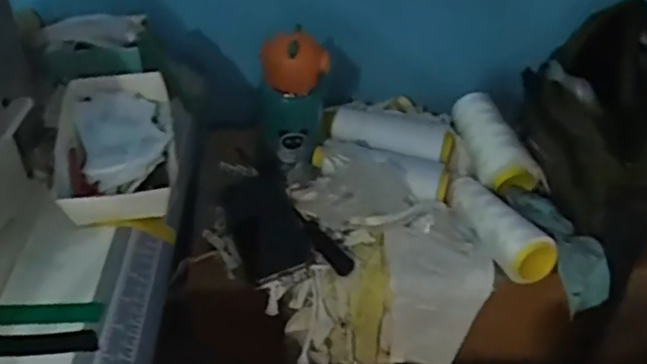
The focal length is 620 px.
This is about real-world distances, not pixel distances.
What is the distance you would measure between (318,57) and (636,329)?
52.9 cm

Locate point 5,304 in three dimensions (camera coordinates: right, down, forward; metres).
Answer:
(-0.226, 0.087, 0.439)

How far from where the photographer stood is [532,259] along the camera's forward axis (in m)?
0.69

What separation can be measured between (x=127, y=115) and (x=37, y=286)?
8.01 inches

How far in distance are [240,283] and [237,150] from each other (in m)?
0.25

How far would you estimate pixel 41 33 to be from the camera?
63.4 cm

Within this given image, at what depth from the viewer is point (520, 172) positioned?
32.36 inches

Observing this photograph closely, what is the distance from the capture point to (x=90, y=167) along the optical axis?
550mm

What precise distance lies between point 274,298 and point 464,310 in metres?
0.23

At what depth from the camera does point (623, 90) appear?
757 mm

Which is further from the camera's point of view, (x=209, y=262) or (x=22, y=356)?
(x=209, y=262)

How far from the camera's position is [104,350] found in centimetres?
41.4

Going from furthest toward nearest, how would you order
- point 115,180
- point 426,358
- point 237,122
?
point 237,122 → point 426,358 → point 115,180

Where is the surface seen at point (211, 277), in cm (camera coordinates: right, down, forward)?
(-13.0, 11.1, 71.8)

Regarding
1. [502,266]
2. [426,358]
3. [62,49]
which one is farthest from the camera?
[426,358]

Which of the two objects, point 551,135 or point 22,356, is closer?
point 22,356

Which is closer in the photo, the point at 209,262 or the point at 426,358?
the point at 209,262

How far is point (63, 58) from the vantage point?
64.0 cm

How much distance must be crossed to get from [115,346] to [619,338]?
2.120 ft

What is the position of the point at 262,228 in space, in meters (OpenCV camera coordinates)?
(-0.077, 0.059, 0.781)

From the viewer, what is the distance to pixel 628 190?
0.73 m

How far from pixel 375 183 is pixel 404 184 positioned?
0.04 metres

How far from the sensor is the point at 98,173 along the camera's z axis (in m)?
0.54
